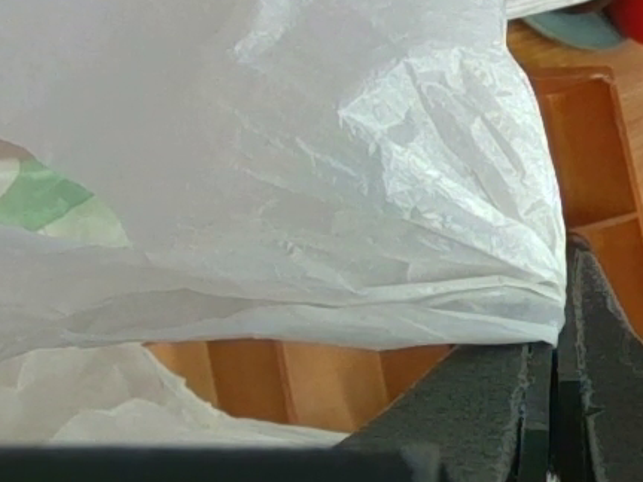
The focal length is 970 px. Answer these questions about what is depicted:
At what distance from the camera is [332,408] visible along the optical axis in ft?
1.45

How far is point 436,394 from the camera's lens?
93mm

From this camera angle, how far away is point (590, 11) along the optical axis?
22.25 inches

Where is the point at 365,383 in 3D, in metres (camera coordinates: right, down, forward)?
(0.022, 0.064, 0.454)

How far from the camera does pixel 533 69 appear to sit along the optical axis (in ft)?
1.84

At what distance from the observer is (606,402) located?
0.288 ft

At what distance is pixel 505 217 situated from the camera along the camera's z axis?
4.19 inches

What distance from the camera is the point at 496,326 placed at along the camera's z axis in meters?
0.11

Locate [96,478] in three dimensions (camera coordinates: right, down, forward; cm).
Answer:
(-0.8, 0.8, 3.8)

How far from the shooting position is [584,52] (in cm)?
59.6

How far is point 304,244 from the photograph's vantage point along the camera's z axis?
10.6cm
